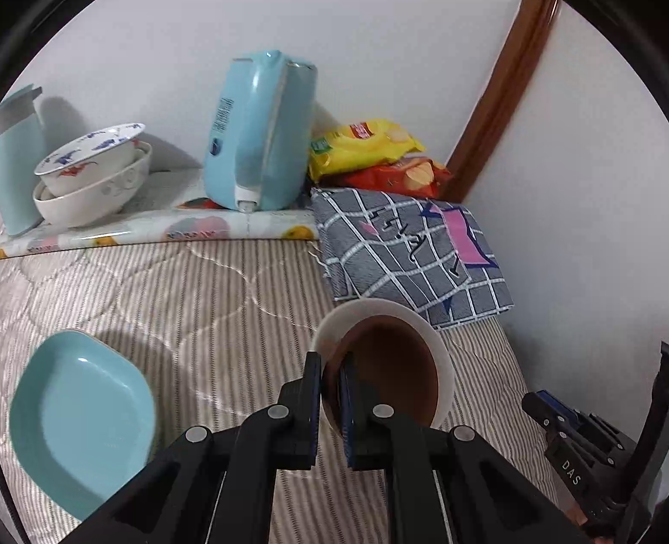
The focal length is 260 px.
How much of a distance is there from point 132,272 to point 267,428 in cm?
26.8

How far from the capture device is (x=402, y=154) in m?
0.363

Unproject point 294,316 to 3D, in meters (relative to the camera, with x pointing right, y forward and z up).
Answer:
(-0.040, 0.260, -0.044)

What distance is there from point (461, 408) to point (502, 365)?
114mm

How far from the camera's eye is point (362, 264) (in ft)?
0.850

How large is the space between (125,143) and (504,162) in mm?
646

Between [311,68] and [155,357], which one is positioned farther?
[311,68]

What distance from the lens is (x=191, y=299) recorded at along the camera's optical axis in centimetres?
23.6

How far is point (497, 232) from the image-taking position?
0.476m

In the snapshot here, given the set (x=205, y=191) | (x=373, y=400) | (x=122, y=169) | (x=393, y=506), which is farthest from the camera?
(x=205, y=191)

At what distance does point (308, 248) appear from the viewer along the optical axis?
0.328 metres

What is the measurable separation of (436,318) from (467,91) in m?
0.471

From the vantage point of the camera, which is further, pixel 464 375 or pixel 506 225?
pixel 506 225

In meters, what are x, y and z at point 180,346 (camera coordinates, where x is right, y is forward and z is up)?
(-0.139, 0.202, -0.065)

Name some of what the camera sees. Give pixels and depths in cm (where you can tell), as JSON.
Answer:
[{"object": "folded grey checked cloth", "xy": [409, 252], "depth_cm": 31.5}, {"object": "light blue plate", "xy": [81, 424]}, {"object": "blue kettle", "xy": [259, 132], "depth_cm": 20.8}, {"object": "floral mat", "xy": [161, 226], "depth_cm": 25.4}, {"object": "white bowl", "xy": [444, 359], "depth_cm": 20.5}, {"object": "blue flask", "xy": [13, 166]}]

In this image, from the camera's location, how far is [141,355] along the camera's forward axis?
0.181 m

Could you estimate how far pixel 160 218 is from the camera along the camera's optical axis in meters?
0.257

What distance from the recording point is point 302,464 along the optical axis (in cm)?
6.0
